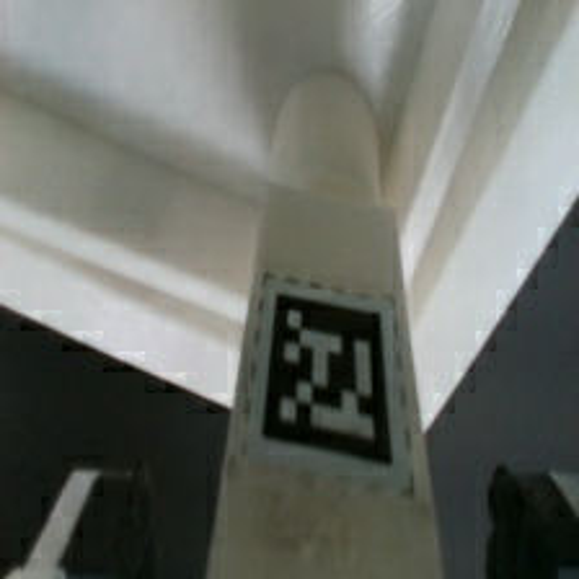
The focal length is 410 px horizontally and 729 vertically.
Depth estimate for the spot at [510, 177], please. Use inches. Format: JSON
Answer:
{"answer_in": 3.8}
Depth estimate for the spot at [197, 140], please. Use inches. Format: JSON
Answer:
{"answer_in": 5.3}
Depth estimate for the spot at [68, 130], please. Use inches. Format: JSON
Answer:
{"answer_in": 5.3}
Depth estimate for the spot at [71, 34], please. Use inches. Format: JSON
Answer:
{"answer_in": 4.9}
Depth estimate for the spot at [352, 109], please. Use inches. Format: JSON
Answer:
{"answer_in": 4.6}
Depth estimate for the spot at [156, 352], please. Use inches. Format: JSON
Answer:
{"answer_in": 5.6}
